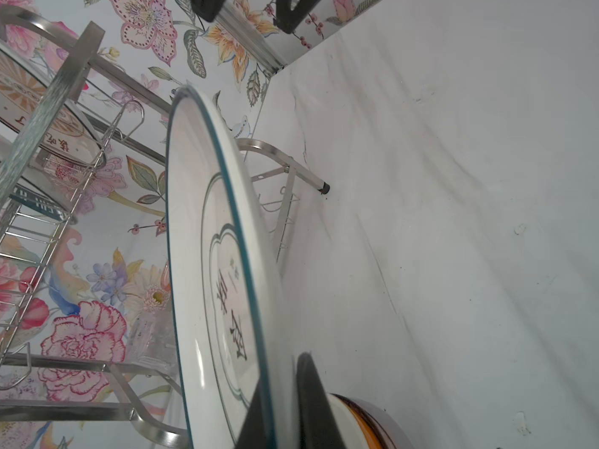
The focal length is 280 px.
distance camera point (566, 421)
around 20.4 centimetres
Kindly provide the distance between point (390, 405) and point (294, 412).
around 25.7 centimetres
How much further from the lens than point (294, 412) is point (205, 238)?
around 11.3 centimetres
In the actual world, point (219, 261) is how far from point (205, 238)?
around 2.3 centimetres
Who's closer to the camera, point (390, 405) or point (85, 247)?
point (390, 405)
